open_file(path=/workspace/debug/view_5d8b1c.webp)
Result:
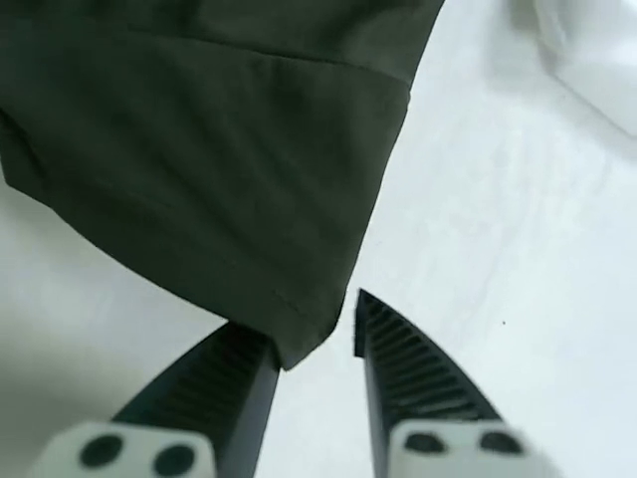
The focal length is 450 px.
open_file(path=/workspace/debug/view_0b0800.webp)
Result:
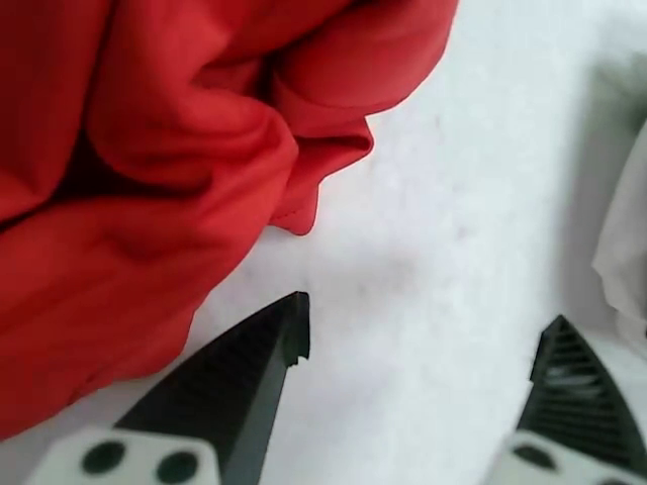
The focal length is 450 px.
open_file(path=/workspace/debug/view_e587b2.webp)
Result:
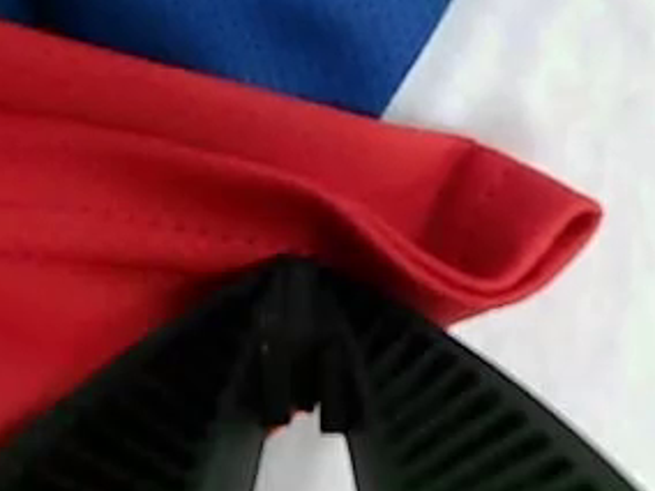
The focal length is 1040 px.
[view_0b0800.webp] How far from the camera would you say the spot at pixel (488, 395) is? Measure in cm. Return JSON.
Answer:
{"estimate_cm": 15.8}
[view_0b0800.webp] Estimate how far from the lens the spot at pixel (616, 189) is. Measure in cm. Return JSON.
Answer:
{"estimate_cm": 18.8}
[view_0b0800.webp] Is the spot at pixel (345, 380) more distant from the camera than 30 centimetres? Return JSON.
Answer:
{"estimate": false}
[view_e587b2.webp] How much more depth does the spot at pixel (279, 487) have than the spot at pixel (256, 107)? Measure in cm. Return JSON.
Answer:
{"estimate_cm": 2.3}
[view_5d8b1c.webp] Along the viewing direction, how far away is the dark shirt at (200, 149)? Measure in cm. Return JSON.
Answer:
{"estimate_cm": 14.6}
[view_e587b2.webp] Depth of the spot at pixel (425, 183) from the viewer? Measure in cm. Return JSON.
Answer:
{"estimate_cm": 13.3}
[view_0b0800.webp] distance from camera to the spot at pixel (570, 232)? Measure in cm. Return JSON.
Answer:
{"estimate_cm": 17.9}
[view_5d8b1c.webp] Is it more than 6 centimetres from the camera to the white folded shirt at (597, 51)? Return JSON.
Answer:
{"estimate": true}
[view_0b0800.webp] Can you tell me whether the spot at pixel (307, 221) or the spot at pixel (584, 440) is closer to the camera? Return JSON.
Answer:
{"estimate": "spot at pixel (584, 440)"}
